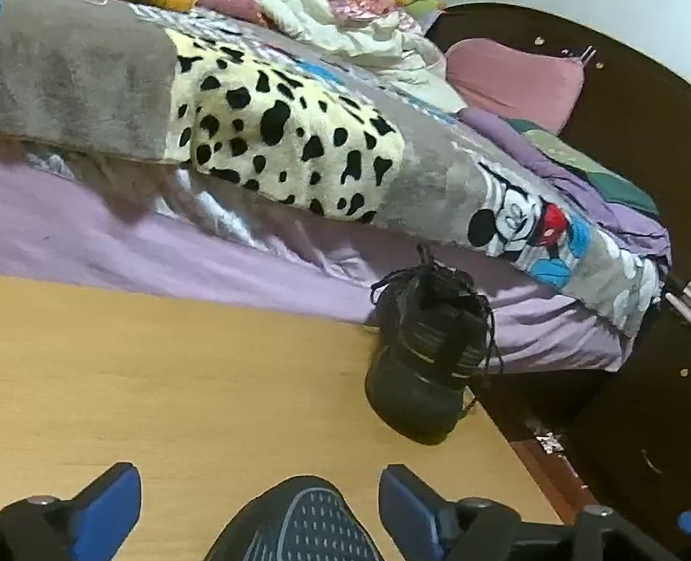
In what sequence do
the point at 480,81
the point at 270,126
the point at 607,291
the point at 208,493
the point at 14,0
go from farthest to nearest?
the point at 480,81 > the point at 607,291 > the point at 270,126 > the point at 14,0 > the point at 208,493

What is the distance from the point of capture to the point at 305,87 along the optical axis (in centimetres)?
57.3

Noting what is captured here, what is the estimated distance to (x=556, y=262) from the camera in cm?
93.9

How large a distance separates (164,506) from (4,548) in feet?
0.76

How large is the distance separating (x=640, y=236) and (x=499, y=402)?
51.6 cm

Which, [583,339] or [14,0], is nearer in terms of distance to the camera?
[14,0]

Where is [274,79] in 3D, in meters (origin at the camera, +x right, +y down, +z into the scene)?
(-0.066, -0.207, 0.538)

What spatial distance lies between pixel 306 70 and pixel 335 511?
1.903ft

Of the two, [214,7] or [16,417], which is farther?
[214,7]

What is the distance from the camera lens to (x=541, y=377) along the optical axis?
1.22 metres

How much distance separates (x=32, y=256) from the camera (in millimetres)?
423

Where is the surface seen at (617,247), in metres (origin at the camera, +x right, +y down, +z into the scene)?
(0.586, -0.085, 1.084)

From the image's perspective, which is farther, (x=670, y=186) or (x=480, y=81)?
(x=480, y=81)

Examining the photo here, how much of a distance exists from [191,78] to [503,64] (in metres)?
1.58

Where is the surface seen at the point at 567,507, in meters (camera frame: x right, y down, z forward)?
(0.519, 0.488, 1.103)

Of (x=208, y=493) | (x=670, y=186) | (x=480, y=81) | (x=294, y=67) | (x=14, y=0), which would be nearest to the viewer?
(x=208, y=493)

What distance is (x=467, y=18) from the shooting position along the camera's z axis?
2059 mm

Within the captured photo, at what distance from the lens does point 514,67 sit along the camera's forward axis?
5.704 feet

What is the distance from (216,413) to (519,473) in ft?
1.04

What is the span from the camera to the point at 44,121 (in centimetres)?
39.4

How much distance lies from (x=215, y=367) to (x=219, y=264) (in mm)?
159

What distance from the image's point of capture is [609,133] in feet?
4.96

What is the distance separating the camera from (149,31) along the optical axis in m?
0.45
